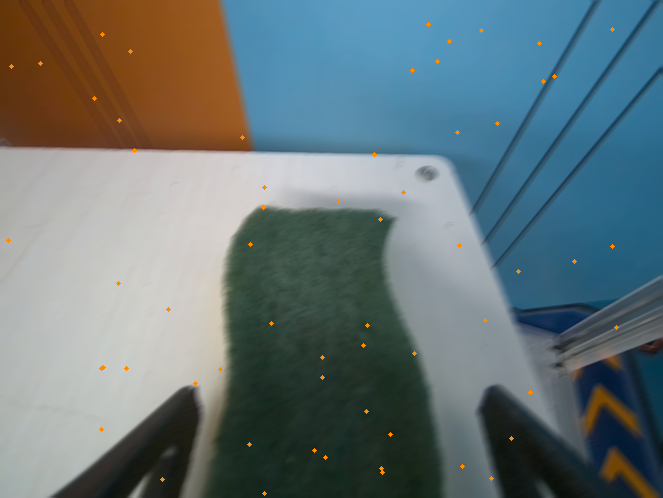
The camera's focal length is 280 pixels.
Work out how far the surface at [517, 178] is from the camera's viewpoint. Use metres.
0.31 meters.
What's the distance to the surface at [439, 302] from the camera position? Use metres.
0.13 meters.
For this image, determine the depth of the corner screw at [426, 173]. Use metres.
0.18 meters.
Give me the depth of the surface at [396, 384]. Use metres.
0.09 meters.
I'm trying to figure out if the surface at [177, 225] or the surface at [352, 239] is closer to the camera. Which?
The surface at [352, 239].
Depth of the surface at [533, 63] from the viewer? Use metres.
0.23 meters.
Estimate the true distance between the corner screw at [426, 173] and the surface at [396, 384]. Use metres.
0.14 meters.
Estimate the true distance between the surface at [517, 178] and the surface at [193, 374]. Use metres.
0.36 meters.
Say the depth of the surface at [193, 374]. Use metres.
0.11 meters.
